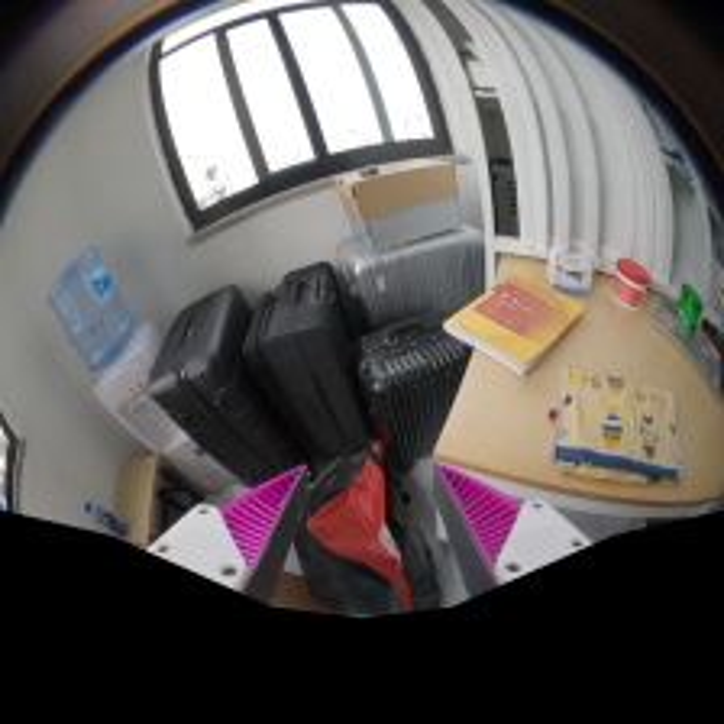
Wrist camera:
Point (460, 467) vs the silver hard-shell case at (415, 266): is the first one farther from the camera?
No.
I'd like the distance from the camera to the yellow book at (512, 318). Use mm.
Around 424 mm.
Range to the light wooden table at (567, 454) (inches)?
The light wooden table at (567, 454) sits about 9.9 in away.
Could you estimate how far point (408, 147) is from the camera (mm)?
926 mm, roughly.
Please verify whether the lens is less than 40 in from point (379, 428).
Yes.
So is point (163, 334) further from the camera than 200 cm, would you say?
No.
